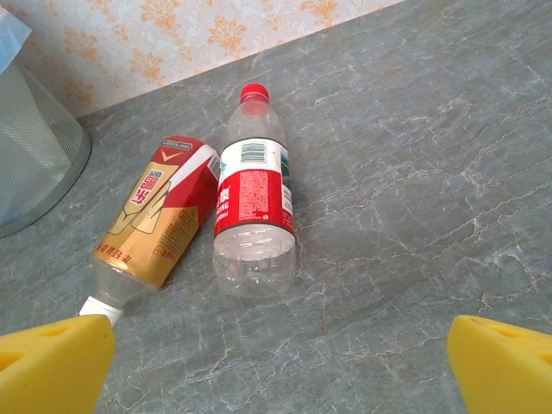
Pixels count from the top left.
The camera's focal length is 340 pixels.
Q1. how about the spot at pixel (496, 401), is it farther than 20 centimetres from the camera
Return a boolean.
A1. false

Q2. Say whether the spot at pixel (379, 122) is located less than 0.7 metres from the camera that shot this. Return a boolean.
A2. true

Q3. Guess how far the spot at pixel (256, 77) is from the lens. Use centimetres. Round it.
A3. Maybe 46 centimetres.

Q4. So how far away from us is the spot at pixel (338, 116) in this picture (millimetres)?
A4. Maybe 360 millimetres.

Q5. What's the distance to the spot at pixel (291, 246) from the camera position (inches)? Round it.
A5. Roughly 10 inches.

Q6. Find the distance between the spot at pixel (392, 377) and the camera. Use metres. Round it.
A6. Roughly 0.21 metres from the viewpoint.

